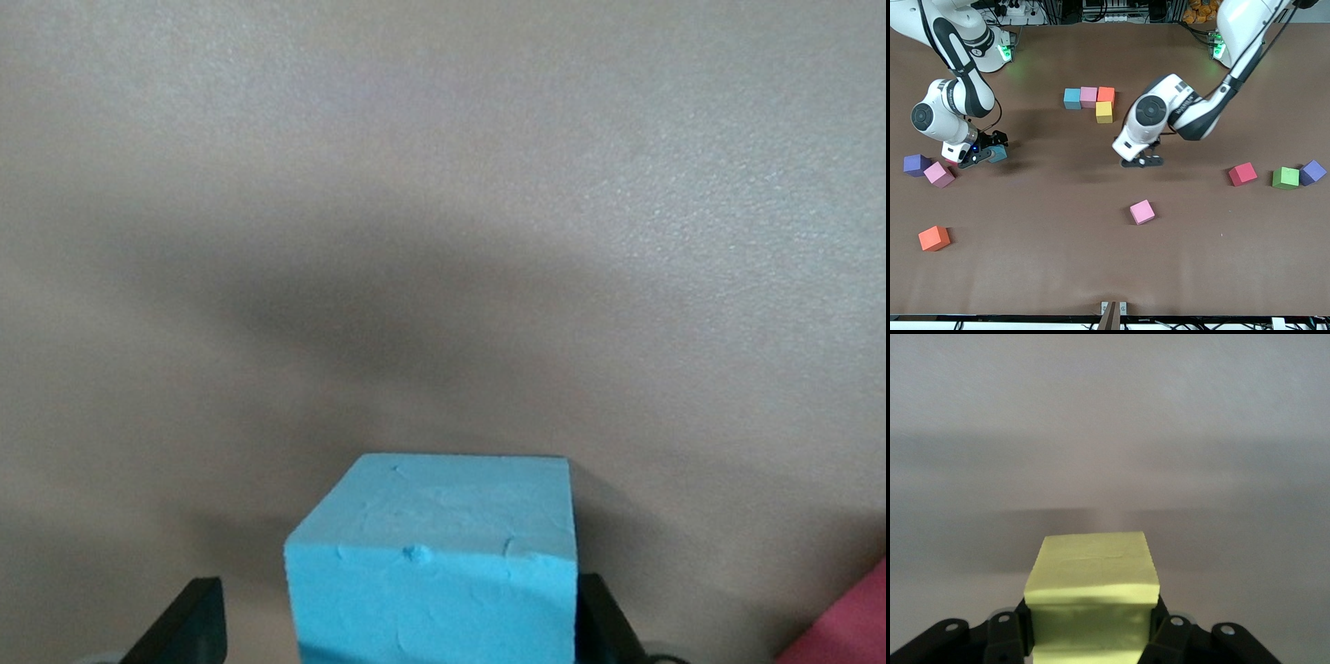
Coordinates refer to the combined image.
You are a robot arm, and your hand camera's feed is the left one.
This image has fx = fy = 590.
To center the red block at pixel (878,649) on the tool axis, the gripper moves 11.3 centimetres to the right and 0.2 centimetres down.
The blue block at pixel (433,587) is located 5.3 centimetres from the end effector's fingertips.
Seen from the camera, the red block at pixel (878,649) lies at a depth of 13.6 centimetres.
